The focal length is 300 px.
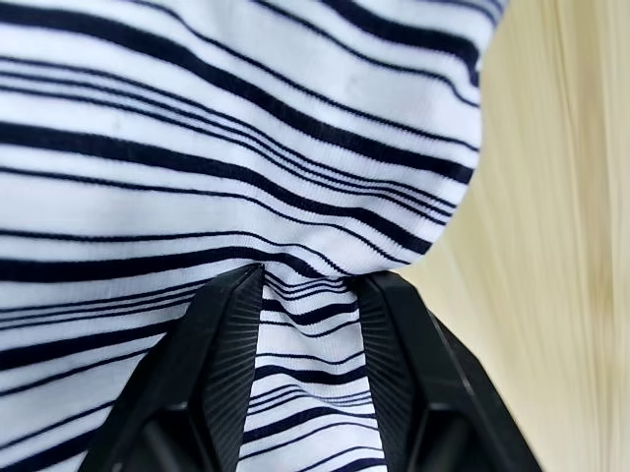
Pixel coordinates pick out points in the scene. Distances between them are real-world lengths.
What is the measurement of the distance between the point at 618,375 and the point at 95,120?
347mm

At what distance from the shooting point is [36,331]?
6.9 cm

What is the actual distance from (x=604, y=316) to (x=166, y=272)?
0.248 metres

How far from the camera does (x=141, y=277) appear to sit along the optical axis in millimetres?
78

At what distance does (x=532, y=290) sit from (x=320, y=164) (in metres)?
0.128

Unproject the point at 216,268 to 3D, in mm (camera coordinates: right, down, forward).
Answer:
(-29, 5, 87)

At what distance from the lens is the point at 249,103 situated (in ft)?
0.241

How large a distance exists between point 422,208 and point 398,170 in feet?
0.045

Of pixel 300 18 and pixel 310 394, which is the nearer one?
pixel 300 18

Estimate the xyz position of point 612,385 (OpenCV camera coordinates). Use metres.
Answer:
(0.231, 0.103, 0.226)

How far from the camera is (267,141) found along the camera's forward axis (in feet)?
0.263

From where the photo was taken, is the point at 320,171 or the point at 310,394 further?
the point at 310,394

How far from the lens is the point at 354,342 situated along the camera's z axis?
103mm

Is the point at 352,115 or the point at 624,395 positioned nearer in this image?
the point at 352,115

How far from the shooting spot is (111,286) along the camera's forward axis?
7.5cm

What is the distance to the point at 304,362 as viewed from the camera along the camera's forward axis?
4.30 inches

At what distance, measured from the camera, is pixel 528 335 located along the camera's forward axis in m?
0.154

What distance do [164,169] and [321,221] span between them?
4.3 cm

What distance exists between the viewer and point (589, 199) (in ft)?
0.466

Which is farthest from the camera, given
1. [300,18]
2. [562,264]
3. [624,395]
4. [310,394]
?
[624,395]

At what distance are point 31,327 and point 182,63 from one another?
0.069 m

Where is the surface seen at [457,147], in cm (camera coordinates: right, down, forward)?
(3.7, -2.7, 7.7)

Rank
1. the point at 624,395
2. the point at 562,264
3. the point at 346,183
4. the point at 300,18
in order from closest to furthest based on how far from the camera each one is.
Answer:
the point at 300,18 → the point at 346,183 → the point at 562,264 → the point at 624,395
